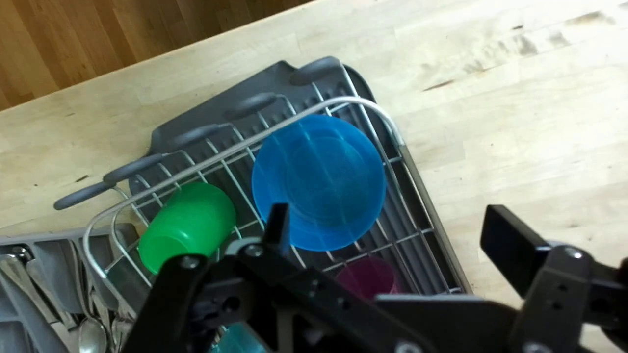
Does the green cup at pixel 190,227 measure less than 0.1 meters from side to side?
Yes

Need the green cup at pixel 190,227's length.
0.103 meters end to end.

What's the camera depth reading for the green cup at pixel 190,227?
I'd estimate 0.331 meters.

What's the range from the camera to the blue bowl at pixel 317,168?
It's roughly 0.367 meters from the lens.

Where along the depth axis is the pink cup at pixel 365,277, counting from the camera?
The pink cup at pixel 365,277 sits about 0.409 meters away.

